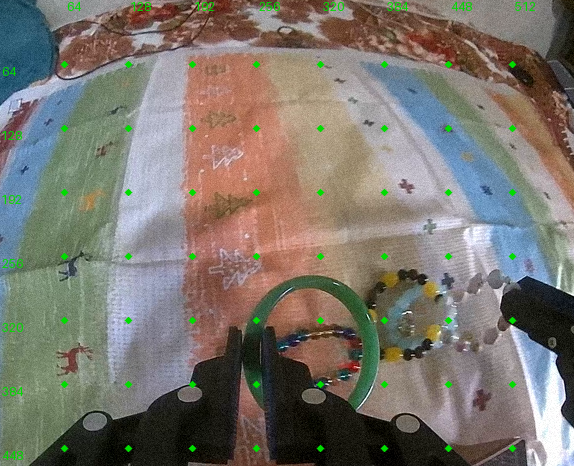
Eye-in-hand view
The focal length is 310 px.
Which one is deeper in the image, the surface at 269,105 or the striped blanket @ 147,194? The surface at 269,105 sits farther back.
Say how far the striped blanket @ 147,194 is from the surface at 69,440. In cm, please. Close to 26.0 centimeters.
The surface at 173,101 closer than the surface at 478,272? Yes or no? no
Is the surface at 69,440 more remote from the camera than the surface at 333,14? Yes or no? no
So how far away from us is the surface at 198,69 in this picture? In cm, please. Its depth is about 42.1 centimeters.
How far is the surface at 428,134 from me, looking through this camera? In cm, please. I'd estimate 38.7 centimeters.
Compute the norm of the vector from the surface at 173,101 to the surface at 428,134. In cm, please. It comes to 35.3 centimeters.
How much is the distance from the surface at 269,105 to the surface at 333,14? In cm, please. ~45.9 centimeters
